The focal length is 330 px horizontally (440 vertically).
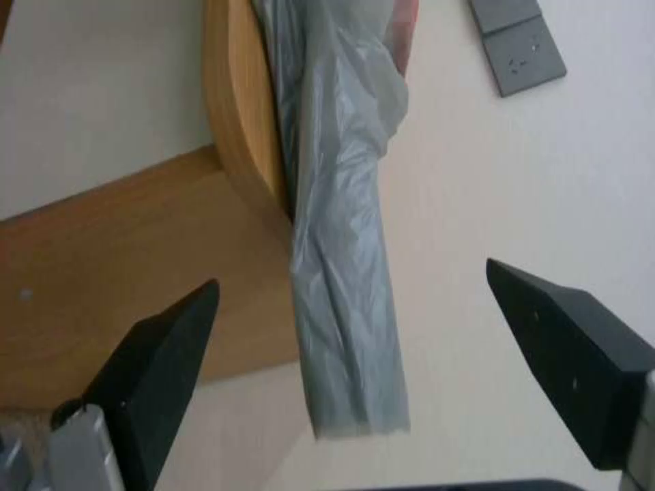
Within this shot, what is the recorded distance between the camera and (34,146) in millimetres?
154

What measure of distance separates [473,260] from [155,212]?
36.8 centimetres

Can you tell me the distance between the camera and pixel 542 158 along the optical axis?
1.401 feet

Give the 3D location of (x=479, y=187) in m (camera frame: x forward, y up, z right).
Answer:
(0.436, 0.060, 0.201)

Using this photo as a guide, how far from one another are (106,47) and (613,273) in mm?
491

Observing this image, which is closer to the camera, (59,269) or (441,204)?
(59,269)

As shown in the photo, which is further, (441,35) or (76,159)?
(441,35)

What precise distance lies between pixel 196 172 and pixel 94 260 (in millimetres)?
88

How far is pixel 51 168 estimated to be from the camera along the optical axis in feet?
0.486

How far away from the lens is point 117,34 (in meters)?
0.157

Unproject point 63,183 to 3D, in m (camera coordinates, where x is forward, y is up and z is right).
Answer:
(0.145, 0.022, -0.117)

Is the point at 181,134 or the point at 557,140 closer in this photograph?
the point at 181,134

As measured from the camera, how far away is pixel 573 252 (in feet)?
1.272

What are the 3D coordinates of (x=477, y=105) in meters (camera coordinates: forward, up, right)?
(0.470, 0.153, 0.213)

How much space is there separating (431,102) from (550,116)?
0.511 ft

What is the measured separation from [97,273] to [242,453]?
292 mm

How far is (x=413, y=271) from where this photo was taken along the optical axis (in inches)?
16.84

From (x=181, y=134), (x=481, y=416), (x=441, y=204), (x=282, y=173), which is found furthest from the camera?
(x=441, y=204)

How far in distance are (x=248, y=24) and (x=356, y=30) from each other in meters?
0.051

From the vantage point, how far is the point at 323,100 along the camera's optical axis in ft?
0.461

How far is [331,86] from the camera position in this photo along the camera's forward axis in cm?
14.1

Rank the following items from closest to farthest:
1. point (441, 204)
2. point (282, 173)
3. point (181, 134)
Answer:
point (181, 134) → point (282, 173) → point (441, 204)

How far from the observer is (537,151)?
43.1cm
